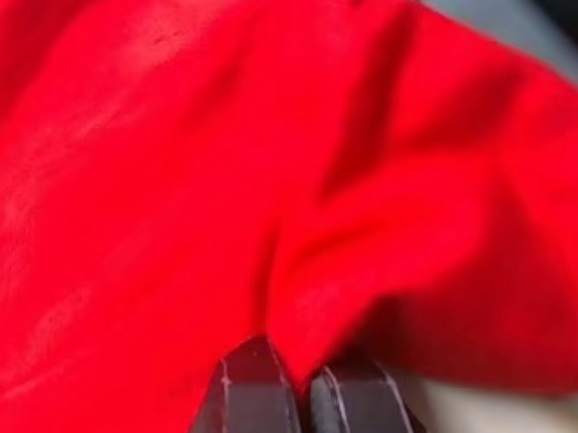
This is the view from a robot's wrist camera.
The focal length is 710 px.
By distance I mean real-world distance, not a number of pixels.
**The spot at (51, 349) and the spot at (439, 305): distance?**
0.058 meters

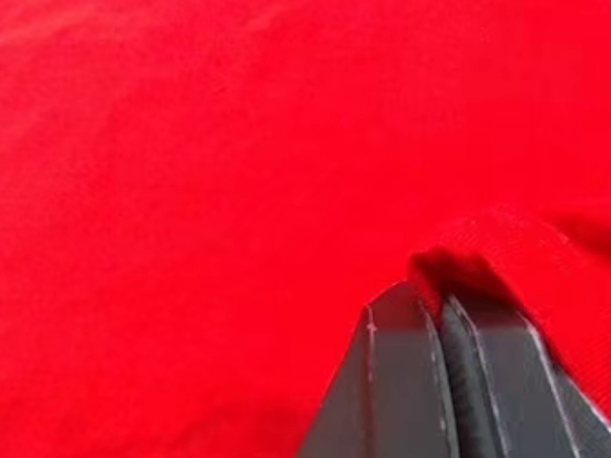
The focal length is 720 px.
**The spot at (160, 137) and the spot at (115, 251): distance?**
0.027 meters

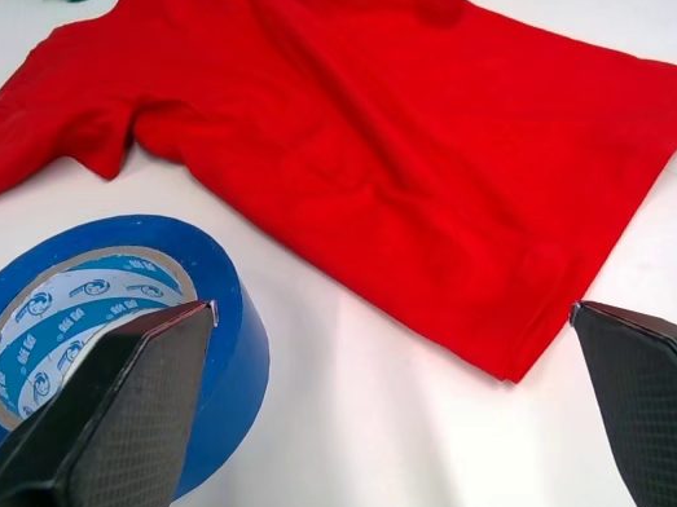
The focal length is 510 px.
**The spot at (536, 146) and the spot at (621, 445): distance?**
0.214 meters

